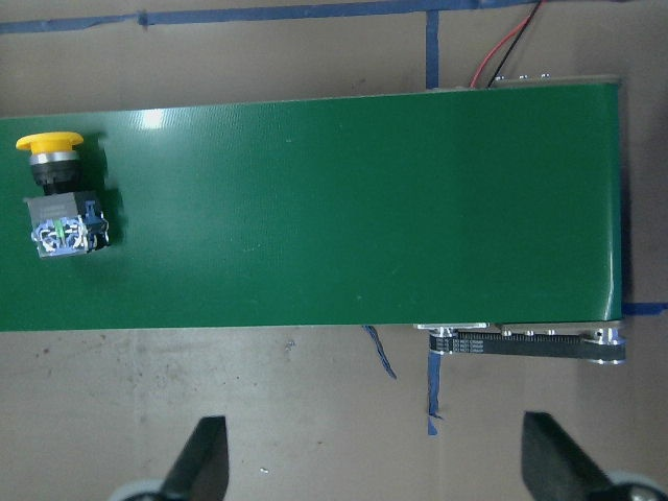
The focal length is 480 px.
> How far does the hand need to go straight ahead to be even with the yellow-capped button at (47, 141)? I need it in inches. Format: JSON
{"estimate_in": 6.4}
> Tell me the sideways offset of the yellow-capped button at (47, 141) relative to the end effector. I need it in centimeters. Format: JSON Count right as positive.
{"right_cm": -19.9}
